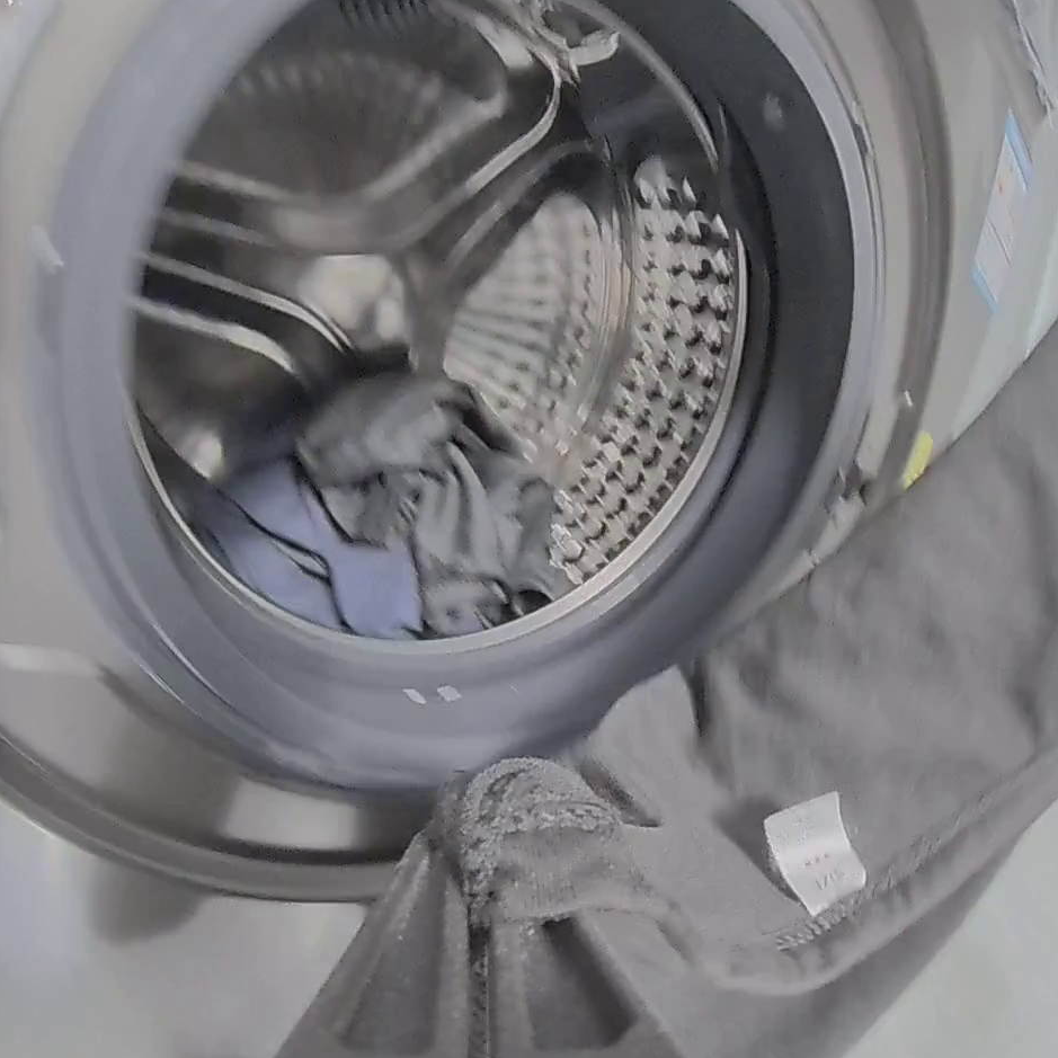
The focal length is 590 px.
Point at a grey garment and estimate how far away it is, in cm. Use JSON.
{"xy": [408, 463], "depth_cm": 34.1}
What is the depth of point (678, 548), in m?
0.319
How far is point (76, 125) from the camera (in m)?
0.096
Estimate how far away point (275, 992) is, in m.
0.251
